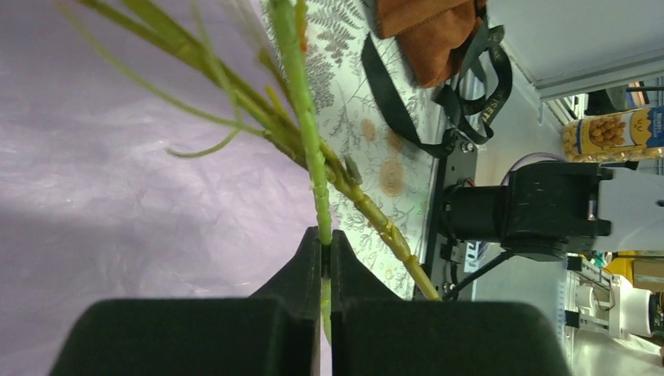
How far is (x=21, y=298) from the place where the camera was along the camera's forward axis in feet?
0.540

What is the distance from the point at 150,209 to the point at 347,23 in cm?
23.9

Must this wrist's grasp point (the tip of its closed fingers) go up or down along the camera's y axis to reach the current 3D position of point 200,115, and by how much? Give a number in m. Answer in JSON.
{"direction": "up", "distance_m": 0.070}

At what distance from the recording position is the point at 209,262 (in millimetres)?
226

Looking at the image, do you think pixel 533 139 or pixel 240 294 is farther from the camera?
pixel 533 139

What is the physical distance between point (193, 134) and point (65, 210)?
0.271ft

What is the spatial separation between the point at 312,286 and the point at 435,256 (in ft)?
1.048

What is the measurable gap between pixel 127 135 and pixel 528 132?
617mm

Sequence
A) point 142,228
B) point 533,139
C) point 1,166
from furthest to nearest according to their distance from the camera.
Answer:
point 533,139
point 142,228
point 1,166

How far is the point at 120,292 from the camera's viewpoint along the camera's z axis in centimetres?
19.1

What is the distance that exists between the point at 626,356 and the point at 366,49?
3.535 ft

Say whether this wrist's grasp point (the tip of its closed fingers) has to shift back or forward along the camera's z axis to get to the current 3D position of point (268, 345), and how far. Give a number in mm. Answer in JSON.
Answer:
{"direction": "back", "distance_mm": 117}

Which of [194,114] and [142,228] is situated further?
[194,114]

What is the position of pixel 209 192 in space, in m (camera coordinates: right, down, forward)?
(-0.084, 0.001, 0.227)

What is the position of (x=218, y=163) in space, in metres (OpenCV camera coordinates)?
(-0.080, -0.019, 0.232)

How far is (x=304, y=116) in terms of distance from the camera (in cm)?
10.1

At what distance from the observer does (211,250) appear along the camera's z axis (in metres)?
0.226

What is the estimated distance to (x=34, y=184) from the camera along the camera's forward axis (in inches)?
6.67

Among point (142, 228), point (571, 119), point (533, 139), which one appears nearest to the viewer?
point (142, 228)

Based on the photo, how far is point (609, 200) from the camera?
277mm

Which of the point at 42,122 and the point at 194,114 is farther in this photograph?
the point at 194,114

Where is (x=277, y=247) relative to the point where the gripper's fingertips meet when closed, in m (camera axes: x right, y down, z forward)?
(-0.041, 0.024, 0.111)

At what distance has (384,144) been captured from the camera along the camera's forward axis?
344 millimetres

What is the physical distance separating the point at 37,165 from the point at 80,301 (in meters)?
0.074

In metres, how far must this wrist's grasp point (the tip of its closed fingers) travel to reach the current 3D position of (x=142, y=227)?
0.124

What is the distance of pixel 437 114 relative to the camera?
40.7cm

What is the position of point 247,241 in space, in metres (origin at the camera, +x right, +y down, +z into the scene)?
(-0.063, 0.036, 0.243)
